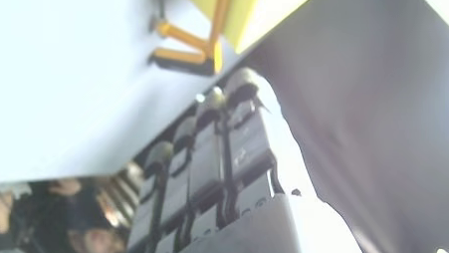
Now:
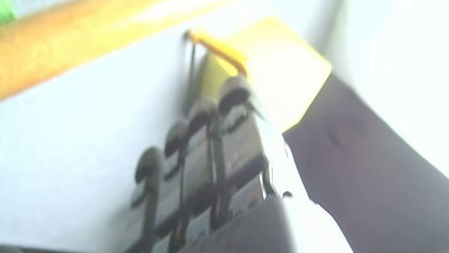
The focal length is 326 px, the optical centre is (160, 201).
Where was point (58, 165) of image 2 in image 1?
[2, 91]
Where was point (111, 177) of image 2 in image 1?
[78, 95]
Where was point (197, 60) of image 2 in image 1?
out of view
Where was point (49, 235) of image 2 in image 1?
[22, 167]
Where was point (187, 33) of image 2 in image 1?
out of view
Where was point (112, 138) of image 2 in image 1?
[66, 47]
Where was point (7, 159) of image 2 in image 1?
out of view
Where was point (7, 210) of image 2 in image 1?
out of view
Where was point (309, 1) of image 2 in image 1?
out of view
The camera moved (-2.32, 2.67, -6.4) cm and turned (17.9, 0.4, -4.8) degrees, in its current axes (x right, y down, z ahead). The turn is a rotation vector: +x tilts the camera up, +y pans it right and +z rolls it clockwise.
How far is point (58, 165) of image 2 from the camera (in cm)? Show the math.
In image 1: (2, 91)
Lens distortion: small
Without the rotation = (2, 91) rotated by (-17.9, -0.4, 4.8) degrees = (14, 184)
Disparity in x = 14 - 58 = -44 px
Pixels from centre = 14 - 160 = -146 px
Depth = (focal length * move right - pixels from centre * move ahead) / disparity = (326 * (-2.32) - (-146) * (-6.4)) / (-44) = (-756.32 - 934.4) / (-44) = -1690.72 / (-44) = 38.4 cm
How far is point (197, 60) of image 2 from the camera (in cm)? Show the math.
In image 1: out of view, so can't triangulate
Depth ~ 38.4 cm
